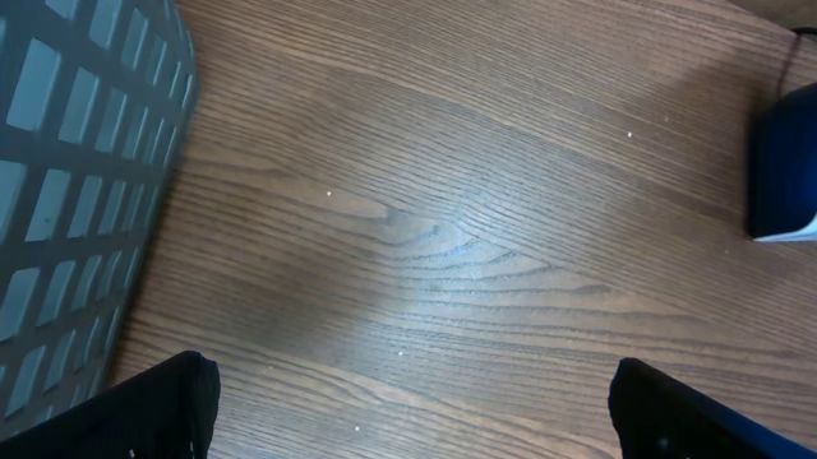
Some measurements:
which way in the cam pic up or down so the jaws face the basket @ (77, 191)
Up.
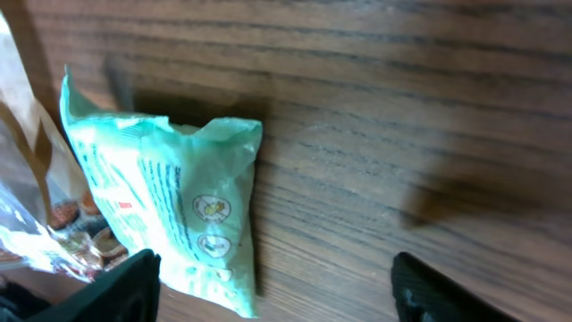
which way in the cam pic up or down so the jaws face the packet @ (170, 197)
Up.
